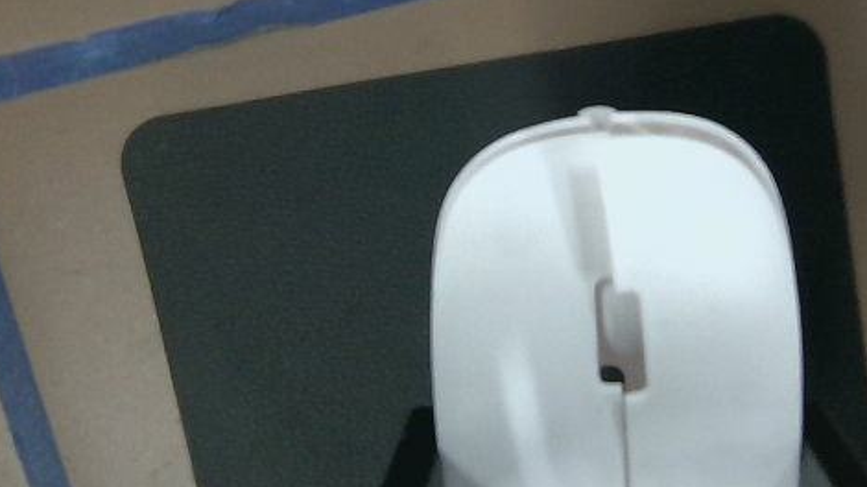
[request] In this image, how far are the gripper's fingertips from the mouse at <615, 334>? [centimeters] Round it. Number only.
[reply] 4
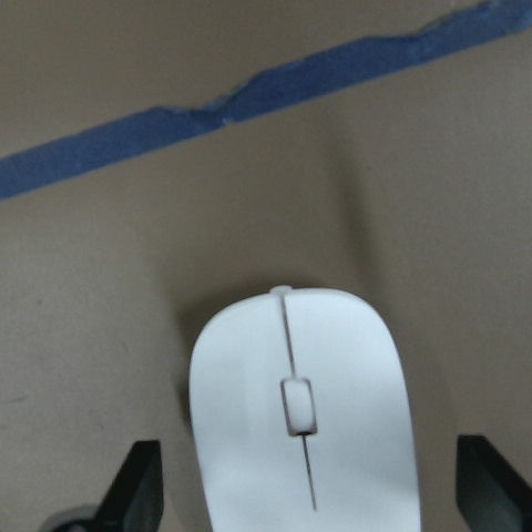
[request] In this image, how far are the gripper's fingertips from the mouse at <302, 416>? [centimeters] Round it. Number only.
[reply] 3
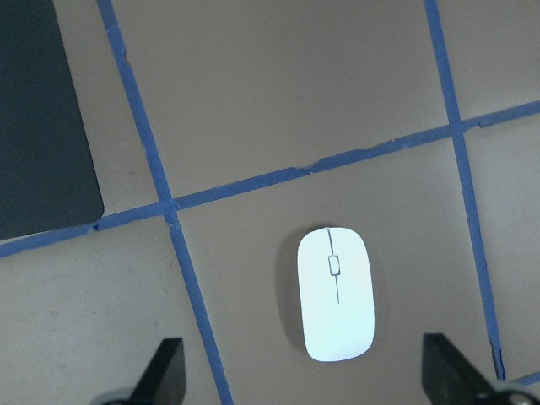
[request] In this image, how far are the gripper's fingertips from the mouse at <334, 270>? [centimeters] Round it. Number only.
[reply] 15
